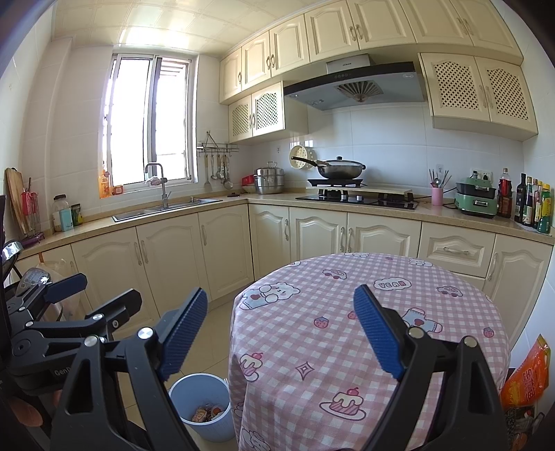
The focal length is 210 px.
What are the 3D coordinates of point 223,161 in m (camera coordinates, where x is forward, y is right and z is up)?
(2.025, -0.570, 0.712)

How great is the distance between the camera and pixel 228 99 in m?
1.787

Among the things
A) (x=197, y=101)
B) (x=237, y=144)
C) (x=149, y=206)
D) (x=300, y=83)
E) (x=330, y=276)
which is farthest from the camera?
(x=237, y=144)

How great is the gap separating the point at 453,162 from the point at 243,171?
1968 mm

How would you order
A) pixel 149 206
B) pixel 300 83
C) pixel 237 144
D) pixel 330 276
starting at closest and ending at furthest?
pixel 330 276
pixel 300 83
pixel 149 206
pixel 237 144

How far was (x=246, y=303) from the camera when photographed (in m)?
0.411

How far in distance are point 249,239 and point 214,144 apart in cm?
103.2

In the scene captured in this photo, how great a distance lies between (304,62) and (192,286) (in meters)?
1.763

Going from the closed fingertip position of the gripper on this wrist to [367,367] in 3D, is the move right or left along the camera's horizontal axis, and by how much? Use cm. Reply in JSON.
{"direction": "right", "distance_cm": 11.8}

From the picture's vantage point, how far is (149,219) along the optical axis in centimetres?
107.7

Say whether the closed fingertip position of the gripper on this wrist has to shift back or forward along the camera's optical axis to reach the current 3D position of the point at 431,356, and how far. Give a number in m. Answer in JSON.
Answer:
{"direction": "back", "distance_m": 0.073}

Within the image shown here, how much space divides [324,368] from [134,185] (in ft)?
6.140

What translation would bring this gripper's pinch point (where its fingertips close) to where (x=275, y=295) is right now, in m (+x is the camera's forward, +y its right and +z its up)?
(0.314, -0.009, -0.097)

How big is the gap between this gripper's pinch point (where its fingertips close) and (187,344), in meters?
0.065

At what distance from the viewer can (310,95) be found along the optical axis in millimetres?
1277

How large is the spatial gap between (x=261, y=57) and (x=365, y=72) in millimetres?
1014

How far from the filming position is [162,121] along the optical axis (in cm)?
159.8

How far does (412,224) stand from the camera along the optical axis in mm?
878

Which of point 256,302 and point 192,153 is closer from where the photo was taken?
point 256,302

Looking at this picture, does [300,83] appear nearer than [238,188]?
Yes

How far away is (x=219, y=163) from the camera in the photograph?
199.5 centimetres

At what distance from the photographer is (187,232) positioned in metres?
1.286

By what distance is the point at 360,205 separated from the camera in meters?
1.059

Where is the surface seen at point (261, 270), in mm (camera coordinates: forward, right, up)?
(1717, -152, -304)

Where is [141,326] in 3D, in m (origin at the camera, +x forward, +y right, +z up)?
(1.074, -0.897, -0.609)

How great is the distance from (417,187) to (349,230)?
0.686 metres

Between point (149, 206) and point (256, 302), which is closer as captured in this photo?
point (256, 302)
